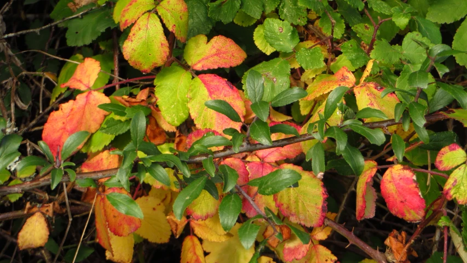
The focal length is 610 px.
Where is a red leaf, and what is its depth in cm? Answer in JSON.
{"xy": [74, 119], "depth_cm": 41.4}
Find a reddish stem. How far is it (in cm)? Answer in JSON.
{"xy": [126, 81], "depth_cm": 43.0}
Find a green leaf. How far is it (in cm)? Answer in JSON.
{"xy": [173, 93], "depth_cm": 40.0}
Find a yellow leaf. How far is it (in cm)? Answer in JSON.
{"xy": [153, 220], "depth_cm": 41.8}
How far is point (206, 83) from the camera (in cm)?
39.7
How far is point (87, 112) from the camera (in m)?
0.417
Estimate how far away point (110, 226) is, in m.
0.390
